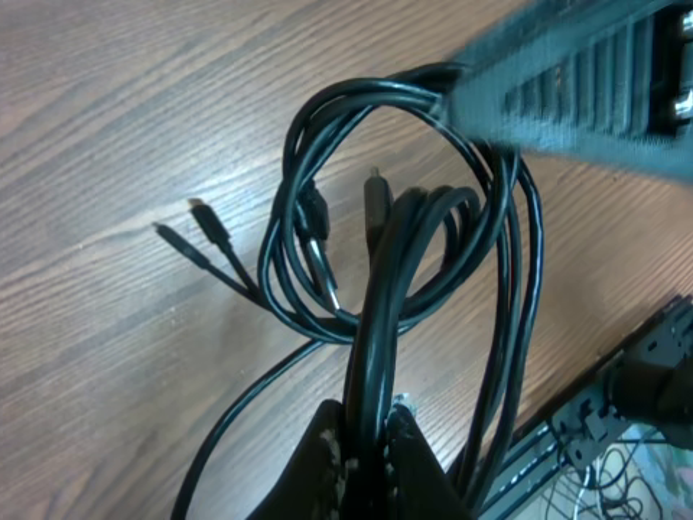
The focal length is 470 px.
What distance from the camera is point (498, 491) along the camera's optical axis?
1.471 ft

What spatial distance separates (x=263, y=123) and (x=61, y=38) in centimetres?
17.6

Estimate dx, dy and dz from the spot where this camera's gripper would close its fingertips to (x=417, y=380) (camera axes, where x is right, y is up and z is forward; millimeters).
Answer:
(66, -85, 364)

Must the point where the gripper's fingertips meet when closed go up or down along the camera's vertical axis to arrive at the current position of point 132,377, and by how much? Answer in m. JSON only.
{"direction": "down", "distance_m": 0.063}

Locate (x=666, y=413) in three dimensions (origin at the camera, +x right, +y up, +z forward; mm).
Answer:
(274, -132, 383)

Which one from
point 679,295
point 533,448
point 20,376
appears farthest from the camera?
point 679,295

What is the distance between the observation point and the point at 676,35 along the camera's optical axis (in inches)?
4.57

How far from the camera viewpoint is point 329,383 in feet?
1.431

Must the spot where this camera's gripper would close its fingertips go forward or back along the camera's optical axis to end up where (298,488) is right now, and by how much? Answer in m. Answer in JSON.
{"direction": "back", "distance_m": 0.034}

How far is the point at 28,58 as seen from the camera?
1.303 ft

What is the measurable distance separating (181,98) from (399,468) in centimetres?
42.5

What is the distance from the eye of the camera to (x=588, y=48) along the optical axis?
0.123 meters

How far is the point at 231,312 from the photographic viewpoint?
420mm

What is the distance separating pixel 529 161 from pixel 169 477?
470 mm

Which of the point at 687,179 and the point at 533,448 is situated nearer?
the point at 687,179

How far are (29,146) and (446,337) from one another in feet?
1.324

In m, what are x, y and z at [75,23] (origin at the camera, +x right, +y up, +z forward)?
(-0.228, 0.200, 0.408)

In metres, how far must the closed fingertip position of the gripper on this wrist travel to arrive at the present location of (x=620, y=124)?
0.107

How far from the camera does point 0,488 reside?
0.367 m

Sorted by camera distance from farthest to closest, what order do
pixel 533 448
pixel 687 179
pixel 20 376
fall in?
1. pixel 533 448
2. pixel 20 376
3. pixel 687 179

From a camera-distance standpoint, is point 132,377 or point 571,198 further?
point 571,198

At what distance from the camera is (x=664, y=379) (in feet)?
1.336

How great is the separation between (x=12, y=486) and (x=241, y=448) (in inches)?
6.66

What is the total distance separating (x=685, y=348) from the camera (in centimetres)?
51.7

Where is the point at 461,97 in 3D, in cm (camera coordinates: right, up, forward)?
(3.4, 4.8, 13.5)

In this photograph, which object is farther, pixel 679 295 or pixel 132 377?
pixel 679 295

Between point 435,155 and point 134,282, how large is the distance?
0.308 meters
